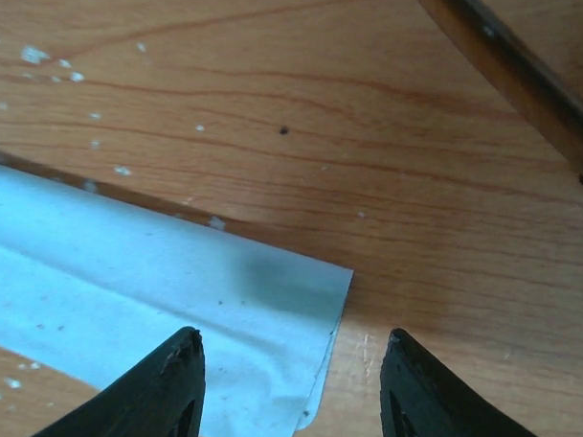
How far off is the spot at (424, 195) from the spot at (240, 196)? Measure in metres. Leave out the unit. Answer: 0.05
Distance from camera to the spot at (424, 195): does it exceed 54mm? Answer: Yes.
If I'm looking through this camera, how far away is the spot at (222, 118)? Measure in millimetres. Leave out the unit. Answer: 106
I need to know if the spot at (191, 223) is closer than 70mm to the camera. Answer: No.
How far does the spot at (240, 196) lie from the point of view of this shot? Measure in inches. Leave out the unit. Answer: 4
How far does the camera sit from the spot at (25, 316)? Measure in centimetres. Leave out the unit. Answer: 14
